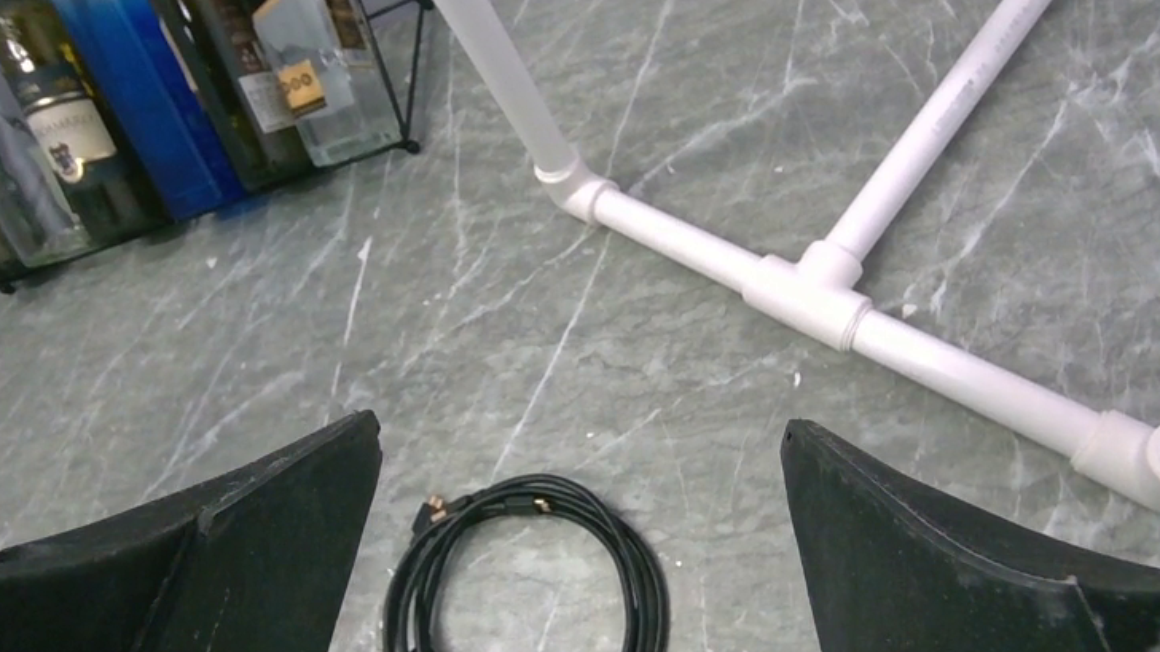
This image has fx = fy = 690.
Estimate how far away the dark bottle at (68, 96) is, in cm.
58.6
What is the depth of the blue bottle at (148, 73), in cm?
58.6
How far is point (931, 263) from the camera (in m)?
0.403
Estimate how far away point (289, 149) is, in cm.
58.8
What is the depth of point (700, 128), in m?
0.505
